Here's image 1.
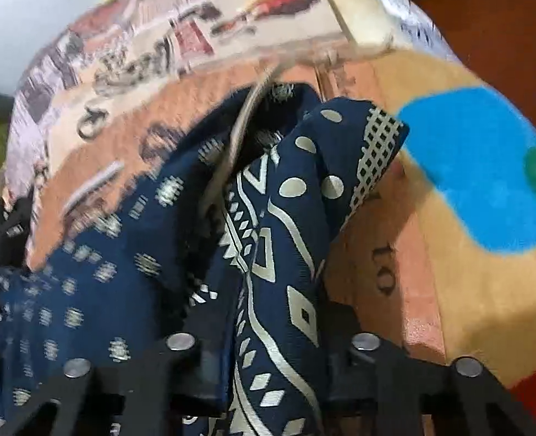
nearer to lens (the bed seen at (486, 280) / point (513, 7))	the bed seen at (486, 280)
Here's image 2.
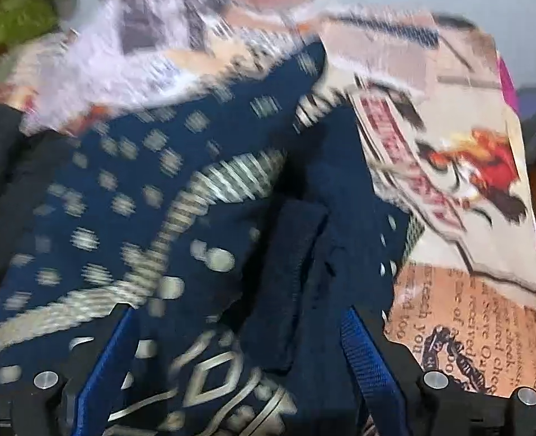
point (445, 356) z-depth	162 mm
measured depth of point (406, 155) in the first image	156 mm
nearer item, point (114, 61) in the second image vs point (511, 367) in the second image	point (511, 367) in the second image
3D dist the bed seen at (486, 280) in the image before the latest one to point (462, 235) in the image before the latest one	24 mm
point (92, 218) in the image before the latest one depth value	261 mm
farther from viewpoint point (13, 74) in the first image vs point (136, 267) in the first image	point (13, 74) in the first image
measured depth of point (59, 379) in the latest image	62 mm
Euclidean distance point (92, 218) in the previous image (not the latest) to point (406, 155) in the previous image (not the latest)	243 mm
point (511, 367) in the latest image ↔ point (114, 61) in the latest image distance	542 mm
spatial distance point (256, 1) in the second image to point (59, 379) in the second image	605 mm
